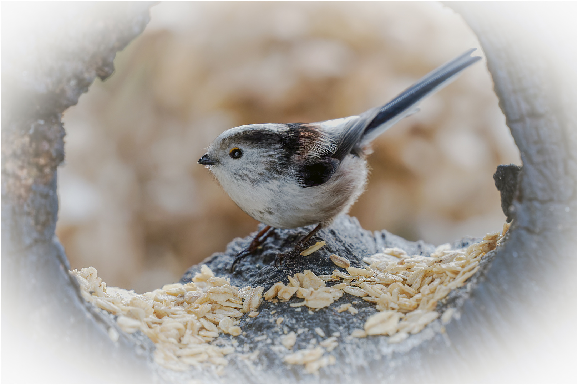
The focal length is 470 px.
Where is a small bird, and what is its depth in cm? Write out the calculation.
Position in the image: (310, 162)
Edges: (236, 201), (481, 57)
Size in the image = sqrt((481 - 236)**2 + (201 - 57)**2) = 284 px
Real size ~ 11.2 cm
Distance from the camera = focal length * real size / size in the image = 470 * 11.2 / 284 = 18.5 cm
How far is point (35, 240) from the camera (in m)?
0.126
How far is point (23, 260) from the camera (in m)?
0.124
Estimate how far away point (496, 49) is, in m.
0.134
